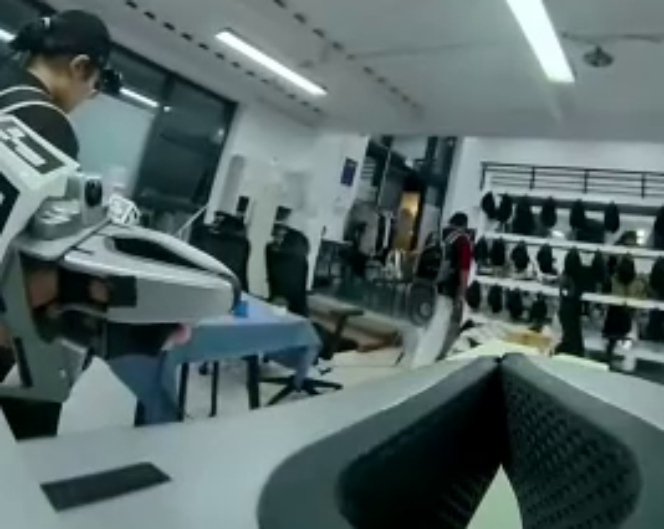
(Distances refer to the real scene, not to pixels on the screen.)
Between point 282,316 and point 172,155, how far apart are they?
364.6 centimetres

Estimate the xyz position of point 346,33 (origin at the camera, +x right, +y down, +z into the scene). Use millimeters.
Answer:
(-8, -2002, 3055)

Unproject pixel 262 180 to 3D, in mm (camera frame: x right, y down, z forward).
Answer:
(-900, -1025, 4985)

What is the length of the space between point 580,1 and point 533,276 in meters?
2.253

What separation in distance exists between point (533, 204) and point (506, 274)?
673 mm

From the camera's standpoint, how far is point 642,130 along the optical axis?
2.614 meters

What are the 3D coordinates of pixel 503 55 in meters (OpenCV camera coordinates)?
(1.281, -1.693, 2.521)

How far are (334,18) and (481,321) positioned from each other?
293.1 cm

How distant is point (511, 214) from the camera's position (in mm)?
3084

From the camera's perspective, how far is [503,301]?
10.050ft

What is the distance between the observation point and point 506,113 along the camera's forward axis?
3.679 metres

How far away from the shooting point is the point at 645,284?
2288 millimetres

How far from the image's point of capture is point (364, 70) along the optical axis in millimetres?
3657

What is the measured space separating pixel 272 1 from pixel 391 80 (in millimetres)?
1508

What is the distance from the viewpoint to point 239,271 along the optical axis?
2759 mm

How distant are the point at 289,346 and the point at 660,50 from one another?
3.010 m

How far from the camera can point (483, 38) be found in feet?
7.852

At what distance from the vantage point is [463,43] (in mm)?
2567
